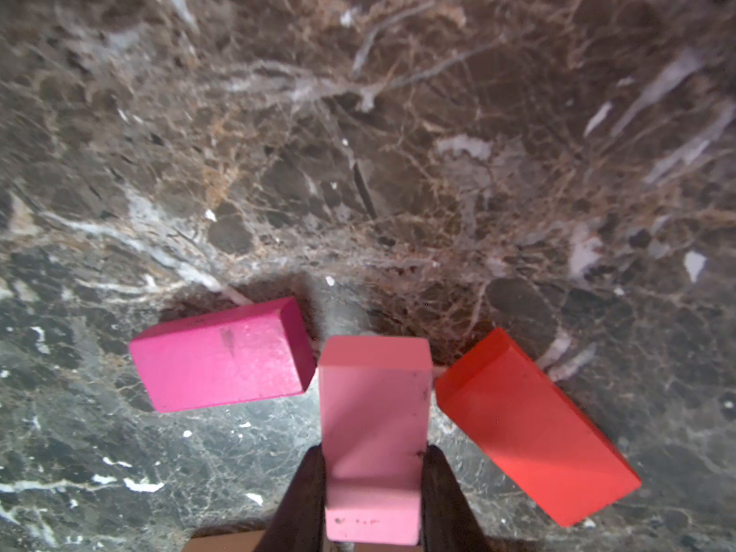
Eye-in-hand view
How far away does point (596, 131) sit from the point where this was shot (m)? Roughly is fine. 0.09 metres
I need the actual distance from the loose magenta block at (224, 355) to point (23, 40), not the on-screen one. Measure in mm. 115 millimetres
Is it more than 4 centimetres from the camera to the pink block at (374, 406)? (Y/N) Y
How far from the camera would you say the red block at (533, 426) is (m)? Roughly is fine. 0.10 metres
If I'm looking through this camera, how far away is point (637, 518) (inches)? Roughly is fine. 4 inches
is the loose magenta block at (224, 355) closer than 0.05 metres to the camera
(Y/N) N
